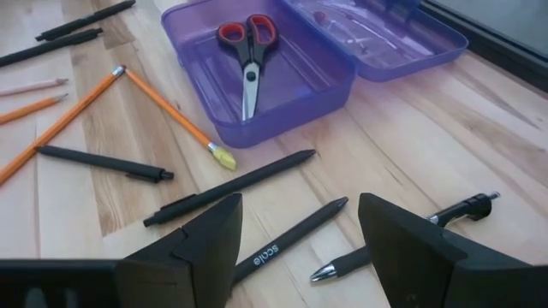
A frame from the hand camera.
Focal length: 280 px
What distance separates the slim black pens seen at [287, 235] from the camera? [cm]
About 19.3 cm.
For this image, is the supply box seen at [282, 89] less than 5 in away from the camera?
No.
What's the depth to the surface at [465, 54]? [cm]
About 30.3 cm.
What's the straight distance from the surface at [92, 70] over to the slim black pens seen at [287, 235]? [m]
About 0.311 m.
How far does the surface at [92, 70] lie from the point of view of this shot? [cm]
About 33.2 cm.
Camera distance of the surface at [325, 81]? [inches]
About 11.4 in.
